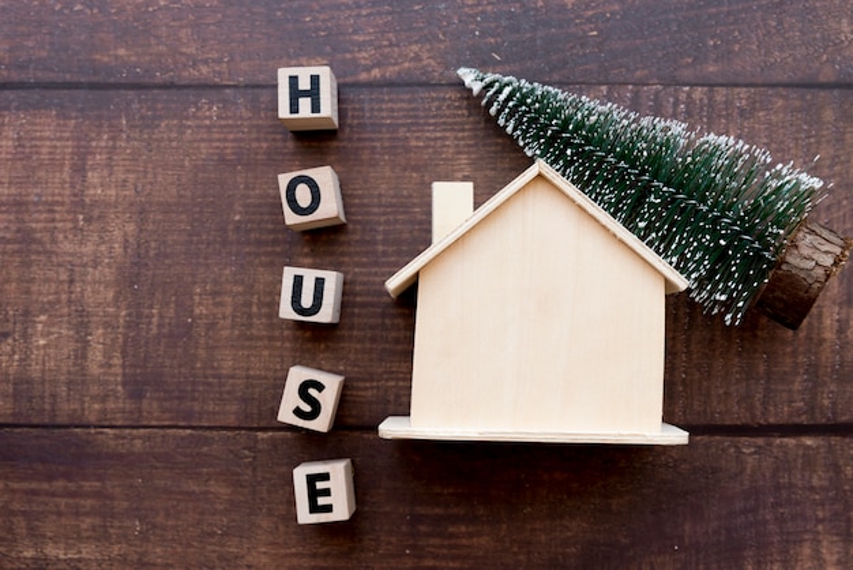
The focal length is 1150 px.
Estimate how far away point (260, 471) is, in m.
0.426
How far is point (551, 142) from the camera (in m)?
0.402
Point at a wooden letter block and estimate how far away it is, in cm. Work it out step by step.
Location: (323, 491)
Endpoints: (304, 524), (342, 460)
Span in pixels = √((342 - 304)² + (524 - 460)²) = 74 px
Actual span ≈ 2.7 cm
Depth = focal length · actual span / span in pixels = 1150 · 2.7 / 74 = 42.0 cm
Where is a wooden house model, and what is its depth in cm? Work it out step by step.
Location: (537, 325)
Endpoints: (387, 289), (662, 341)
Span in pixels = √((662 - 387)² + (341 - 289)²) = 280 px
Actual span ≈ 9.0 cm
Depth = focal length · actual span / span in pixels = 1150 · 9.0 / 280 = 37.0 cm
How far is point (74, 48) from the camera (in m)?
0.434
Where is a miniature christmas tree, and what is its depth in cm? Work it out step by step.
Location: (681, 197)
Endpoints: (461, 68), (826, 278)
Span in pixels = √((826 - 461)² + (278 - 68)²) = 421 px
Actual span ≈ 14.3 cm
Depth = focal length · actual span / span in pixels = 1150 · 14.3 / 421 = 39.1 cm
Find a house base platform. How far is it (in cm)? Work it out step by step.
Location: (485, 435)
Endpoints: (379, 430), (687, 438)
Span in pixels = √((687 - 379)² + (438 - 430)²) = 308 px
Actual span ≈ 9.9 cm
Depth = focal length · actual span / span in pixels = 1150 · 9.9 / 308 = 37.0 cm
